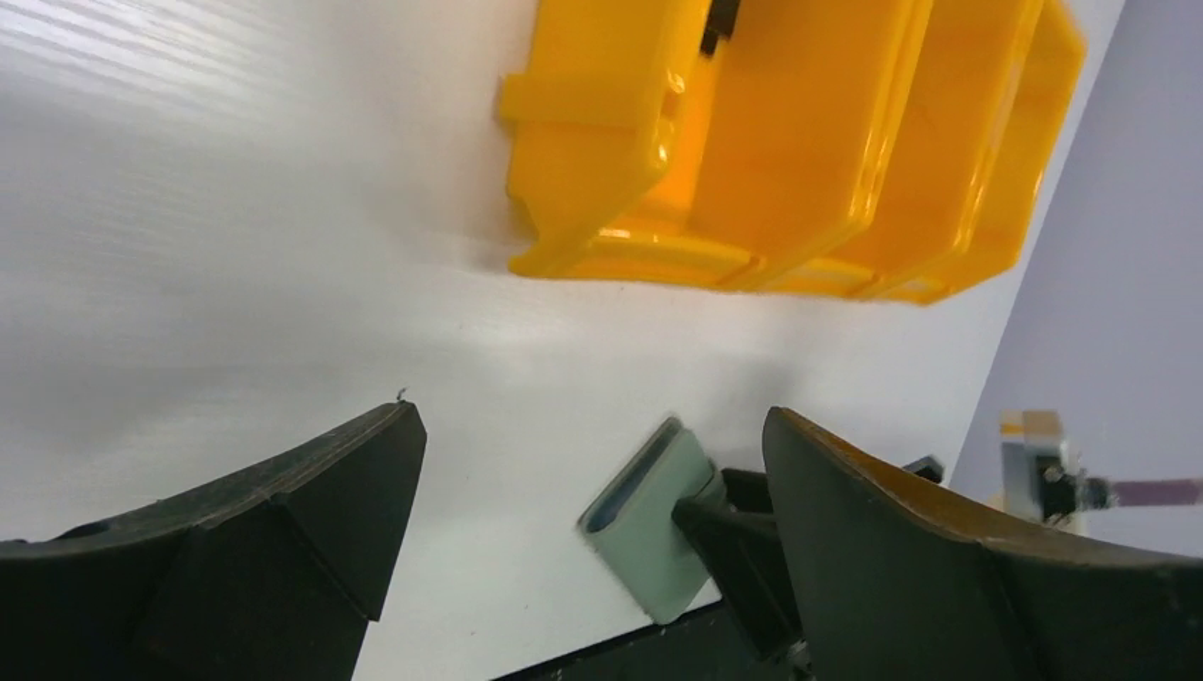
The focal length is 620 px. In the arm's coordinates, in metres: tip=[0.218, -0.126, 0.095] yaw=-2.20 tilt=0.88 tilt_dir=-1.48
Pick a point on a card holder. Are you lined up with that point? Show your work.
Card holder: at (633, 535)
Where the gripper would land if it went straight down: (423, 327)
Gap right in the image ≈ 0.095 m
Gap up in the image ≈ -0.130 m
Image right, in the arm's axes = (cos(yaw), sin(yaw)) = (cos(-2.20), sin(-2.20)) = (-0.589, -0.808)
Image up, in the arm's axes = (-sin(yaw), cos(yaw)) = (0.808, -0.589)
Move = gap right × image right + gap up × image up = 0.095 × (-0.589, -0.808) + (-0.130) × (0.808, -0.589) = (-0.161, 0.000) m
New position = tip + move = (0.218, -0.126) + (-0.161, 0.000) = (0.057, -0.126) m
Length of the move = √((-0.161)² + 0.000²) = 0.161 m
Lined up (within 0.02 m)? 0.161 ≥ 0.02, so no
